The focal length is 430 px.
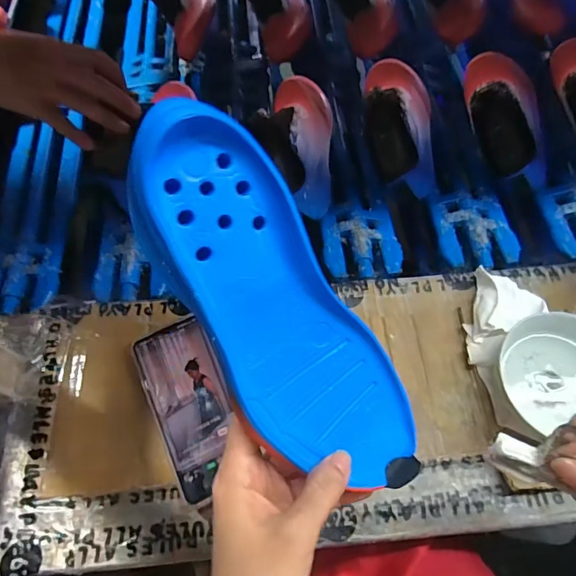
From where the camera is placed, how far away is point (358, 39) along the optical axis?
669mm

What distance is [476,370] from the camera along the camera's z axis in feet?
1.332

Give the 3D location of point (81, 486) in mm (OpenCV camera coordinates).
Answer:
(-181, 174, 379)

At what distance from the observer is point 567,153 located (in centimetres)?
60.5

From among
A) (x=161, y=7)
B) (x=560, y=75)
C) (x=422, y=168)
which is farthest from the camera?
(x=161, y=7)

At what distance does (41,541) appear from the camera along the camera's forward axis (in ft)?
1.196

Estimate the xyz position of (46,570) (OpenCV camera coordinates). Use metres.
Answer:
(-0.200, 0.233, 0.358)

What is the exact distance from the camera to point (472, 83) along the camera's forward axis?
2.035 ft

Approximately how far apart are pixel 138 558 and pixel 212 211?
0.303 m

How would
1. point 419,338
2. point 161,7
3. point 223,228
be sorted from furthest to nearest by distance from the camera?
point 161,7 > point 419,338 > point 223,228

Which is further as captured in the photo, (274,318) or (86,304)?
(86,304)

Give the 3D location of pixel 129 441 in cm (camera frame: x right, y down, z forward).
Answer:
(-14.4, 14.0, 39.4)

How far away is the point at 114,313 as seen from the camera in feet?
1.460

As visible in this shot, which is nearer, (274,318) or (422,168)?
(274,318)

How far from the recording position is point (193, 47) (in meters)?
0.673

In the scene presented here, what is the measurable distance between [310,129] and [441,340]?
305 millimetres

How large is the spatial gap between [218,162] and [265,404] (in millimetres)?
135

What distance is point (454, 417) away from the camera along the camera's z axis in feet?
1.295

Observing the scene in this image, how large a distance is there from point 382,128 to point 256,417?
0.407 m

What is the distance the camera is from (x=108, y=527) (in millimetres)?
367

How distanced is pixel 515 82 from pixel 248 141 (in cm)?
52.9

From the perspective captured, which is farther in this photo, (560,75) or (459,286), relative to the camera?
(560,75)

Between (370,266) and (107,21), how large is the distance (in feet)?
2.244
